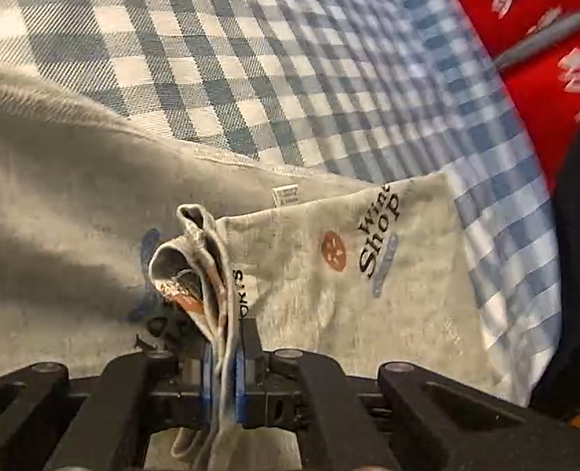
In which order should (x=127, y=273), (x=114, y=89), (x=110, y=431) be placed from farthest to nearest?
(x=114, y=89) → (x=127, y=273) → (x=110, y=431)

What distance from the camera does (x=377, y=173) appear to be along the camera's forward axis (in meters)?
0.301

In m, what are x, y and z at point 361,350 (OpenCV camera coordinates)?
(0.032, 0.050, 0.219)

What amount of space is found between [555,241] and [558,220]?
0.076ft

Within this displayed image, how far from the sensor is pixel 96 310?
0.453ft

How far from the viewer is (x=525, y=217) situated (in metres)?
0.494

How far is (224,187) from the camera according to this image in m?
0.175

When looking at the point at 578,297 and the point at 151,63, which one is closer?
the point at 151,63

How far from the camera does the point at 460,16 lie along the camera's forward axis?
0.504m

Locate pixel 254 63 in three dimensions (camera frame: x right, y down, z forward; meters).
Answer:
(-0.016, -0.086, 0.244)

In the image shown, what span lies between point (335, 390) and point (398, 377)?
0.014 m

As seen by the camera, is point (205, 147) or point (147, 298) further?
point (205, 147)

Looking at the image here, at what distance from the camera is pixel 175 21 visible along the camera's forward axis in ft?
0.695

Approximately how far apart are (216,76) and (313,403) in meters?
0.170

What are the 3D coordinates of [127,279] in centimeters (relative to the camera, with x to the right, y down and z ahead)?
(-4.7, 1.3, 14.4)

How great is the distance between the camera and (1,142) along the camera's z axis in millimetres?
115

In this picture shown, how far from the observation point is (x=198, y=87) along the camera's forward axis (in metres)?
0.207

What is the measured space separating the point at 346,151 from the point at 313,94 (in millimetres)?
36

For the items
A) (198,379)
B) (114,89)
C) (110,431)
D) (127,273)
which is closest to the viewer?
(110,431)

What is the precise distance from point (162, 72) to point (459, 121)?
1.168 ft

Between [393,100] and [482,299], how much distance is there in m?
0.159

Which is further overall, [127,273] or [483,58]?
[483,58]

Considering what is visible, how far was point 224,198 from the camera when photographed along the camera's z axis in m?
0.175
